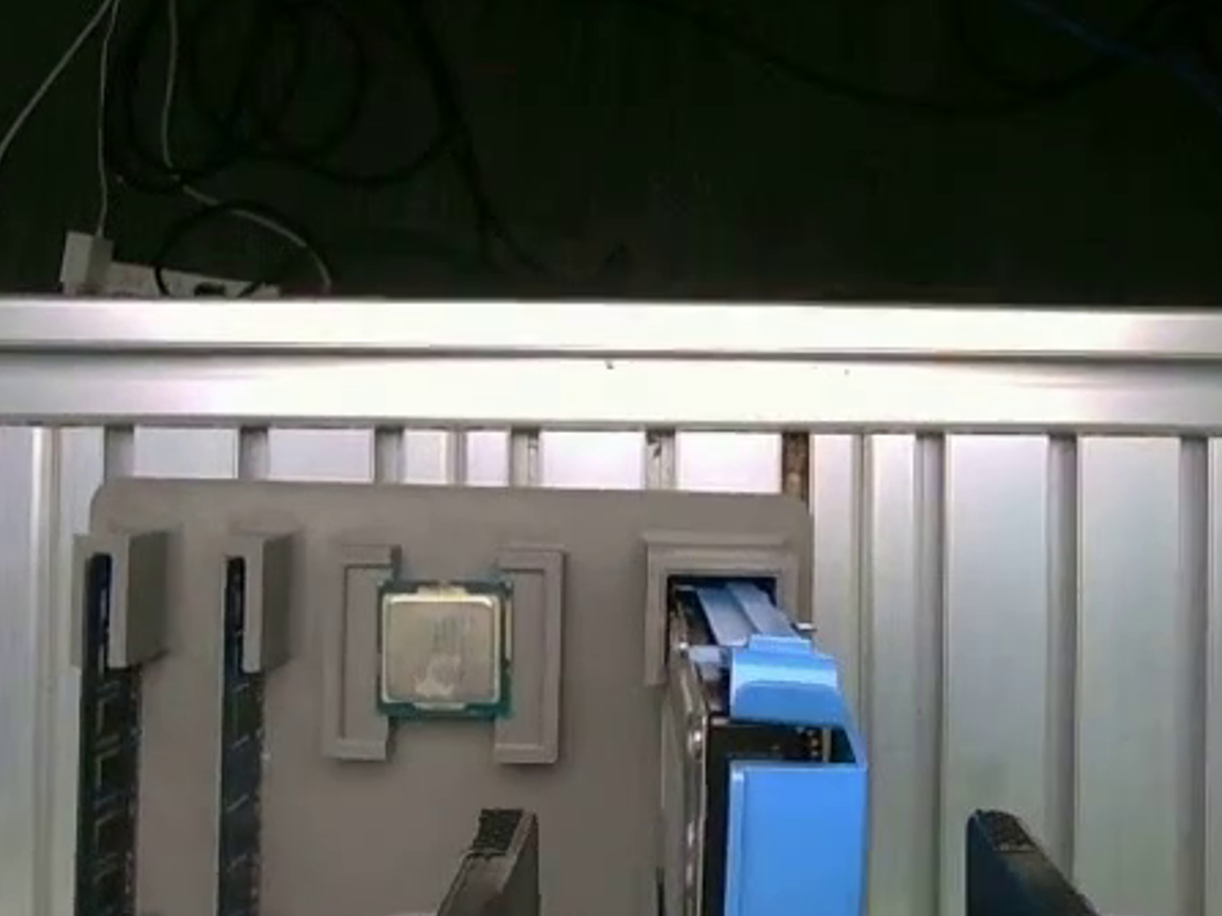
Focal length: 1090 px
If I'm looking into the lens and want the processor chip at pixel [441, 649] moved next to the disk, do I move it to my right or left?
A: left B: right
A
If the two were slid sideways, each keeping its distance from the camera, until they overlapped in the picture, which of the disk or the processor chip at pixel [441, 649] would be partly hidden?
A: the processor chip B: the disk
A
If the processor chip at pixel [441, 649] drifted to the left in the image, would it gain clearance from the disk?
A: no B: yes
B
